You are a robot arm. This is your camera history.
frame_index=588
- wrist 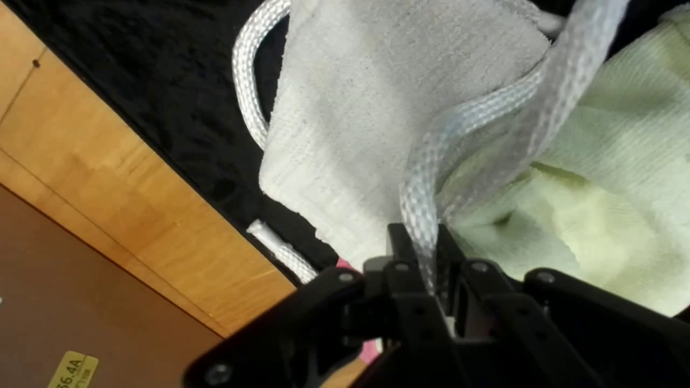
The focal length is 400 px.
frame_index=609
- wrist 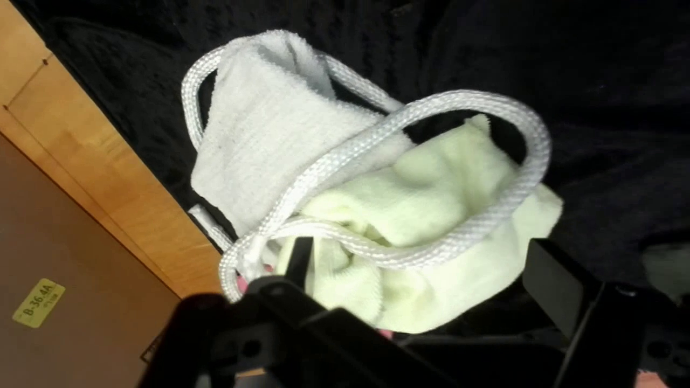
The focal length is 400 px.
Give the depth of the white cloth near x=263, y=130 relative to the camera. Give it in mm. 266 millimetres.
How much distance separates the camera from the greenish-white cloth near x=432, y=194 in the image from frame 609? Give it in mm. 241 millimetres.
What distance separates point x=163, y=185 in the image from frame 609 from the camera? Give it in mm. 411 millimetres.
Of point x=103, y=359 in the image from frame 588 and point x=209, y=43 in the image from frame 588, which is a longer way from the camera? Point x=103, y=359 in the image from frame 588.
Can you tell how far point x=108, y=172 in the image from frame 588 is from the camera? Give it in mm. 330 millimetres.
